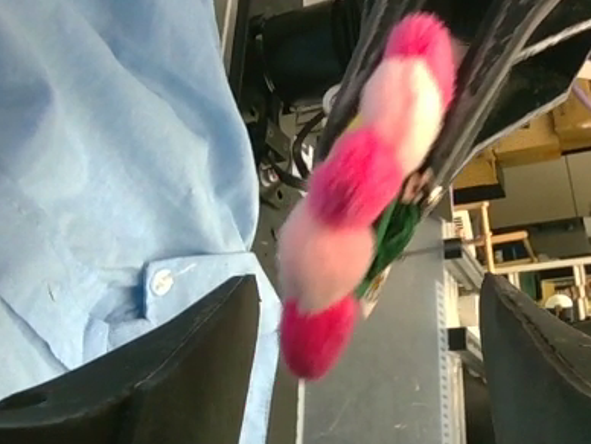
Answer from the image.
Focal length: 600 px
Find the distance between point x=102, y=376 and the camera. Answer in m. Roughly 0.087 m from the viewpoint.
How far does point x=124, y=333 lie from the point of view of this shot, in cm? I'd estimate 25.7 cm.
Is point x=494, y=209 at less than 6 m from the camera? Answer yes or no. yes
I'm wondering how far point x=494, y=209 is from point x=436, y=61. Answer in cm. 436.2 cm
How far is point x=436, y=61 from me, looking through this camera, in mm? Approximately 95 mm.
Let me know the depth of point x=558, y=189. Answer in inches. Approximately 157.9 in.
